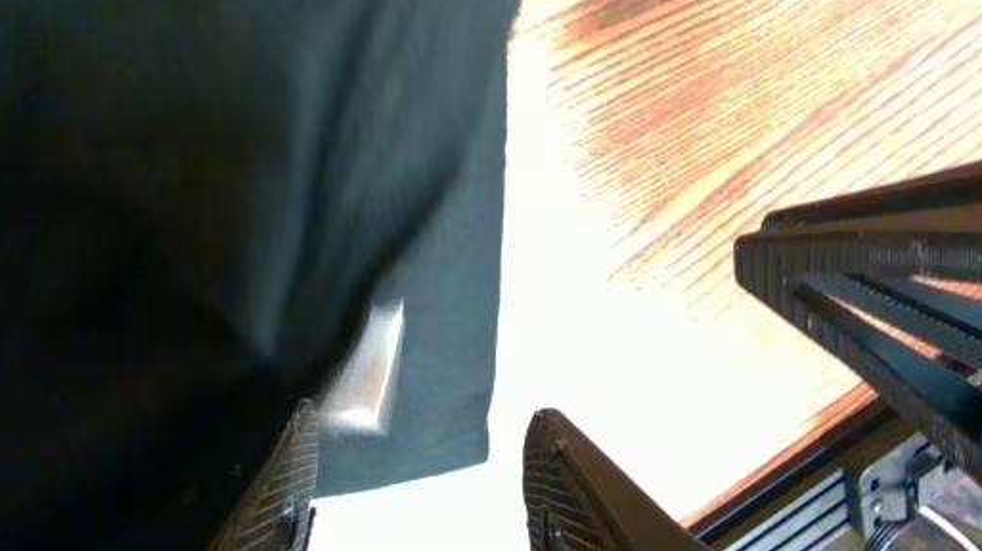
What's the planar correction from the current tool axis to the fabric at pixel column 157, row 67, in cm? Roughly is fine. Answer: 7 to the left and 3 up
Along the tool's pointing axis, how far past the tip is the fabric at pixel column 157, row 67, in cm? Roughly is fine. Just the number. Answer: 10
